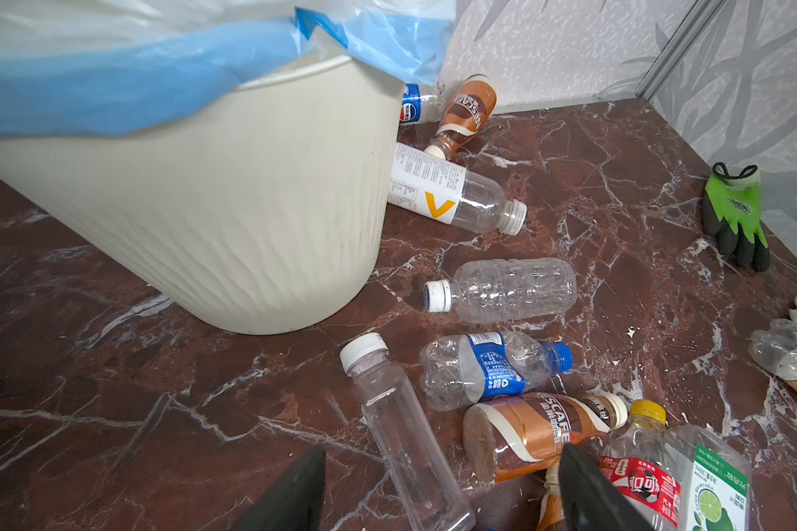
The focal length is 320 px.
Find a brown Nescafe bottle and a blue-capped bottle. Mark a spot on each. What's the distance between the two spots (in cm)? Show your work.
Brown Nescafe bottle: pixel (517, 430), depth ≈ 25.6 cm
Blue-capped bottle: pixel (479, 367), depth ≈ 29.0 cm
Difference in the image plane ≈ 4.7 cm
Depth difference = 29.0 - 25.6 = 3.4 cm
Distance = √(difference in the image plane² + depth difference²) = √(4.7² + 3.4²) = 5.8 cm
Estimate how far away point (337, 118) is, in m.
0.151
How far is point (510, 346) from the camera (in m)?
0.324
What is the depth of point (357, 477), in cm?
27.4
